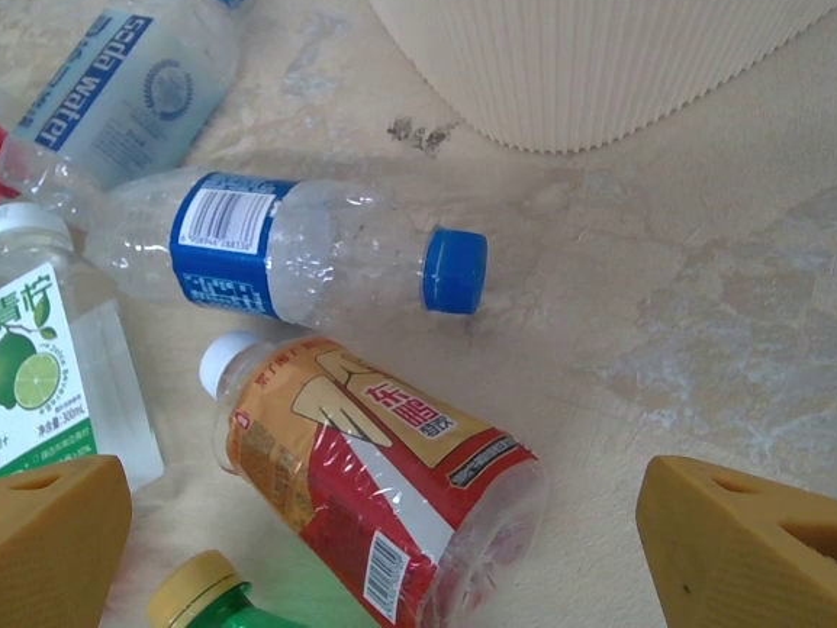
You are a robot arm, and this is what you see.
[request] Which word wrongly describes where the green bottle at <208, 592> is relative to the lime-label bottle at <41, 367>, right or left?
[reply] left
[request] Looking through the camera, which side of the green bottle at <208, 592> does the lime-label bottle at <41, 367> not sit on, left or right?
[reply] right
